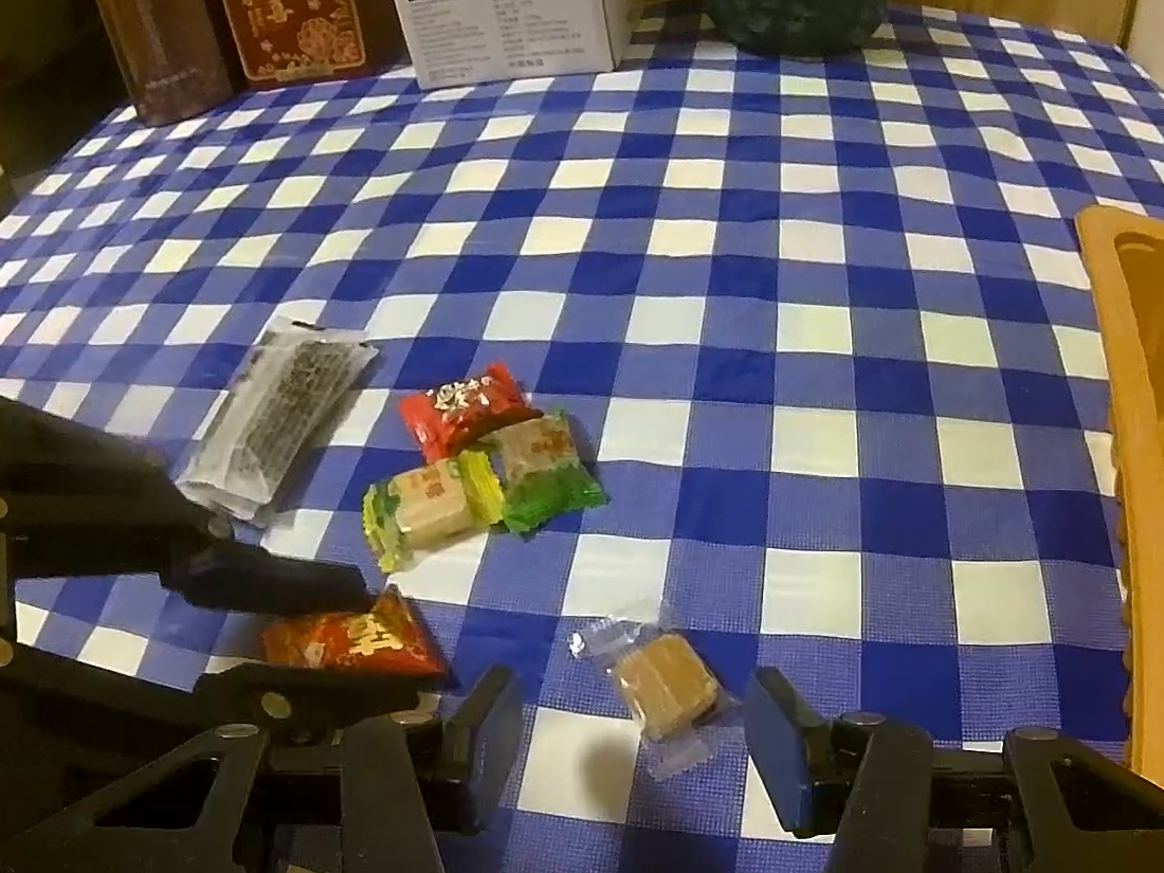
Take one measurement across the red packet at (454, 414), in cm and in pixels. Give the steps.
Physical size: about 3.8 cm
Edge pixels: (412, 434), (516, 385)
Size in the image = sqrt((516 - 412)^2 + (434 - 385)^2) = 115 px
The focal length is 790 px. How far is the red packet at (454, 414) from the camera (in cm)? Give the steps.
Distance from the camera = focal length * physical size / size in the image = 790 * 3.8 / 115 = 26.1 cm
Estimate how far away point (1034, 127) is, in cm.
37.6
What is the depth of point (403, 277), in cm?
32.5
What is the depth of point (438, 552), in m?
0.234
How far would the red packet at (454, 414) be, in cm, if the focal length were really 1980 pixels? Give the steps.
Distance from the camera = focal length * physical size / size in the image = 1980 * 3.8 / 115 = 65.4 cm
